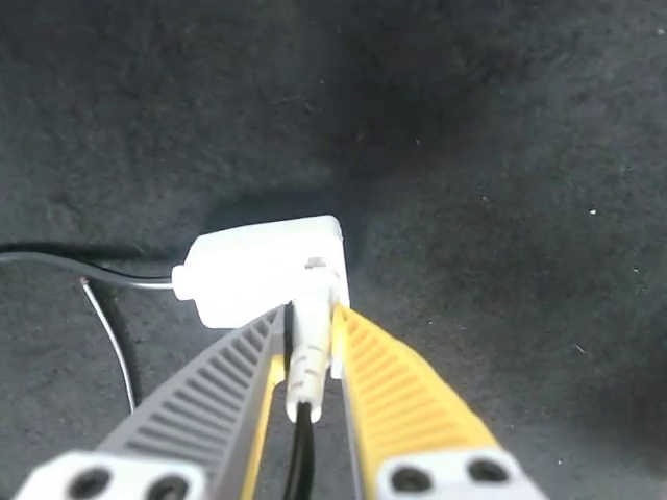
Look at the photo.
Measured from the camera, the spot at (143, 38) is 13.5 cm away.
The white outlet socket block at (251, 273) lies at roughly 14.8 cm from the camera.
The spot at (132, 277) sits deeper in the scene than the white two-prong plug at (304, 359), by 4.9 cm.
